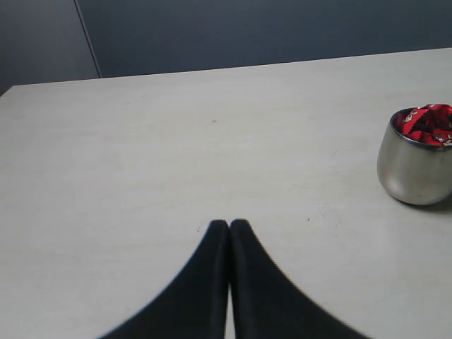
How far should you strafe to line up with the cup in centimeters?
17.9 centimetres right

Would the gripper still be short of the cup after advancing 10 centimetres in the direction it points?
yes

